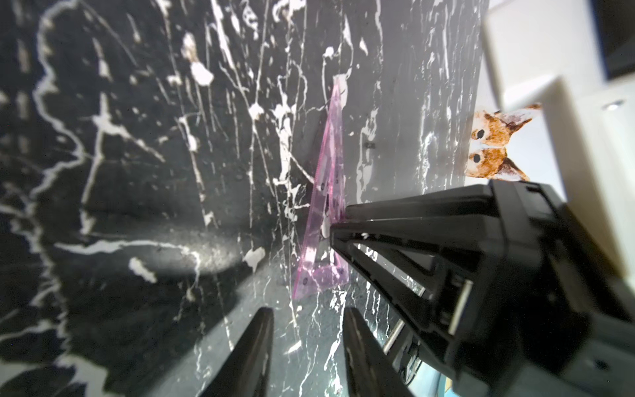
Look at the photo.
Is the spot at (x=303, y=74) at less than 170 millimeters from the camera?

Yes

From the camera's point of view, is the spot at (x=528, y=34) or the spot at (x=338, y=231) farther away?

The spot at (x=338, y=231)

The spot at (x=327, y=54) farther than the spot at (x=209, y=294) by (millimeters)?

27 millimeters

